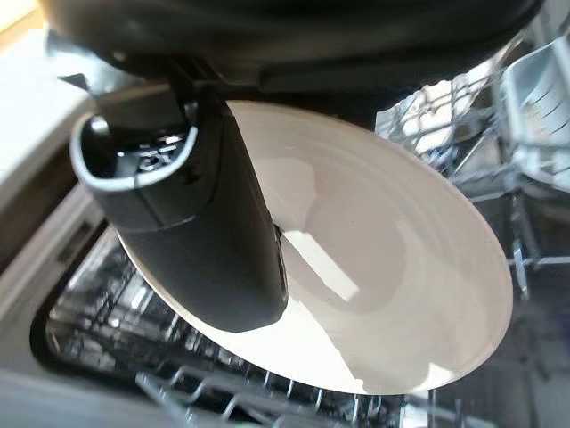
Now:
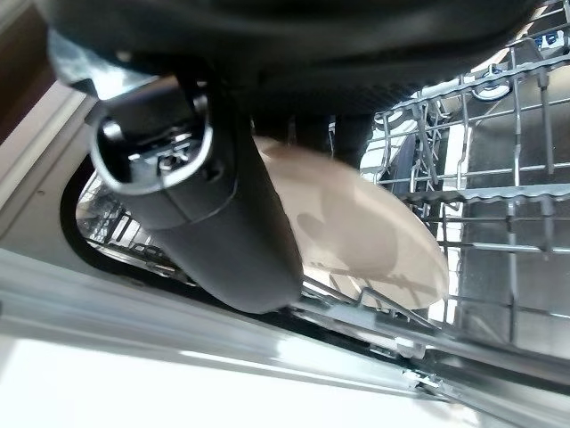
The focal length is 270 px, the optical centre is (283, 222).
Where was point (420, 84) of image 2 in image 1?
on the gripper
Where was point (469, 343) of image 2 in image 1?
out of view
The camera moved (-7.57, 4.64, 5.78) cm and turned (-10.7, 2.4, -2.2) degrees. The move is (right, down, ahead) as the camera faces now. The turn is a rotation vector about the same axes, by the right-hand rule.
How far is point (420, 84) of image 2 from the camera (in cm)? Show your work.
Same point in image 1: it moves with the camera, so can't triangulate
Estimated depth ~ 6.3 cm
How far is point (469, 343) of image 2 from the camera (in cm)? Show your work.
Same point in image 1: out of view, so can't triangulate
Estimated depth ~ 11.2 cm
